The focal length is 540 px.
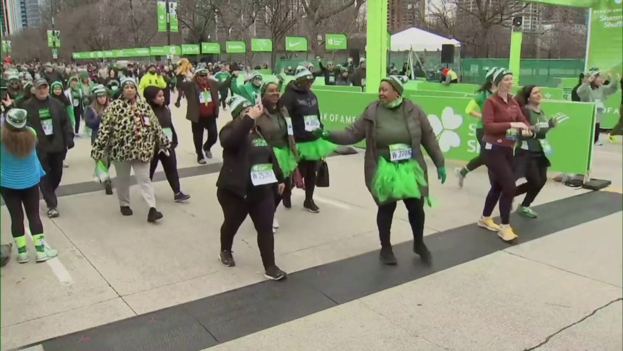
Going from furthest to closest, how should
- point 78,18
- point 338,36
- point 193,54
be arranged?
point 338,36
point 193,54
point 78,18

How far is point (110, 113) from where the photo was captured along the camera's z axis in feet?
19.7

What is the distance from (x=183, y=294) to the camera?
4332 mm

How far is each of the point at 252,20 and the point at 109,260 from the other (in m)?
3.29

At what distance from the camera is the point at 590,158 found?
7.14 meters

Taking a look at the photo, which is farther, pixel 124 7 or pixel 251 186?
pixel 251 186

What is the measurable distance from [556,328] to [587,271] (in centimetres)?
107

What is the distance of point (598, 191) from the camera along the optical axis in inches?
175

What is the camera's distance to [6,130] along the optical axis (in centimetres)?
149

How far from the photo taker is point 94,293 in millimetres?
4367

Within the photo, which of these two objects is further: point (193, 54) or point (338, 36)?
point (338, 36)

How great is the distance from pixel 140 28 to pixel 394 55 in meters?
23.5

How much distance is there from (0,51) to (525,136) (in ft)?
16.3

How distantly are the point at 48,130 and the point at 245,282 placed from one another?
3384 mm

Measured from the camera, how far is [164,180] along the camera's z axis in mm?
8578

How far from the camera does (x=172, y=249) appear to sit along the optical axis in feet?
17.7

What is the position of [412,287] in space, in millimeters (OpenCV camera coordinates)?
(812, 902, 4363)

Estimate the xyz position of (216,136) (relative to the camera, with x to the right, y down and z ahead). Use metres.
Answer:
(-1.78, -0.73, 10.17)

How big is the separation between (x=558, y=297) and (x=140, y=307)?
10.3 ft

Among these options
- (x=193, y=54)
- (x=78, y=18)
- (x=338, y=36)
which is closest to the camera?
(x=78, y=18)

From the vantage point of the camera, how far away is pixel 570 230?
560 cm

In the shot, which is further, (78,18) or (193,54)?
(193,54)

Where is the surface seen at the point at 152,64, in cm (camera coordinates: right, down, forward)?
(-126, -88, 431)
